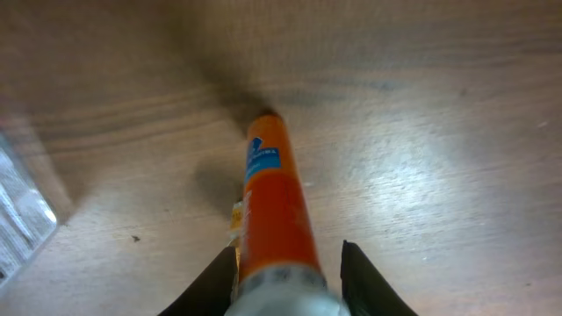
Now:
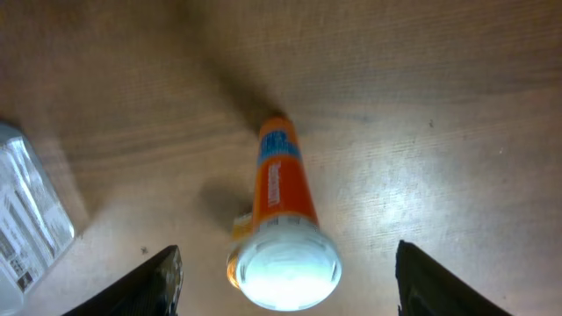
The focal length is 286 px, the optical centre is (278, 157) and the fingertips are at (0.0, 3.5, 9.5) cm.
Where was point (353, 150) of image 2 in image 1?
[370, 124]
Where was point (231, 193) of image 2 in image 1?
[228, 176]
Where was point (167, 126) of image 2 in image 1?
[152, 100]
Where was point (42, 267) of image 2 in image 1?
[17, 259]
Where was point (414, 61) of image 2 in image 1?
[449, 15]
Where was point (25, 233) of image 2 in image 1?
out of view
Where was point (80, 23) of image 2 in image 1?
out of view
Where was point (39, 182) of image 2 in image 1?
[9, 165]
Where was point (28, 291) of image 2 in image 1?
[3, 286]
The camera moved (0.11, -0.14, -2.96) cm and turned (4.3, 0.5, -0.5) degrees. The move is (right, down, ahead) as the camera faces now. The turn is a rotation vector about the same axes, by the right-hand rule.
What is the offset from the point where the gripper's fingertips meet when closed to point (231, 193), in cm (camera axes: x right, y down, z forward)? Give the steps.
Same point in image 1: (228, 176)
Lens distortion: small
Corrected for the turn = (228, 176) rotated by (-4.3, -0.5, 0.5) degrees = (225, 197)
Parallax in x = 225 - 231 = -6 px, too small to triangulate
Estimated depth ~ 23.5 cm
Right of the camera = (x - centre x) * depth / focal length = (231 - 278) * 23.5 / 286 = -3.9 cm
Down from the camera = (y - centre y) * depth / focal length = (193 - 157) * 23.5 / 286 = 3.0 cm
Offset = (right, down, depth) - fingertips = (-3.9, 3.0, 23.5) - (0.0, 3.5, 9.5) = (-3.9, -0.5, 14.0) cm
Between the fingers? no
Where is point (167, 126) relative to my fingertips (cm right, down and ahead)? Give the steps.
Same point in image 1: (152, 100)
Lens distortion: small
Corrected for the turn = (152, 100) rotated by (-4.3, -0.5, 0.5) degrees = (151, 121)
Parallax in x = 151 - 167 = -16 px
Pixels from centre = 151 - 278 = -127 px
Depth = (focal length * move right - pixels from centre * move ahead) / parallax = (286 * 0.11 - (-127) * (-2.96)) / (-16) = (31.46 - 375.92) / (-16) = -344.46 / (-16) = 21.5 cm
Right of the camera = (x - centre x) * depth / focal length = (167 - 278) * 21.5 / 286 = -8.3 cm
Down from the camera = (y - centre y) * depth / focal length = (126 - 157) * 21.5 / 286 = -2.3 cm
Offset = (right, down, depth) - fingertips = (-8.3, -2.3, 21.5) - (0.0, 3.5, 9.5) = (-8.3, -5.8, 12.0) cm
Between the fingers? no
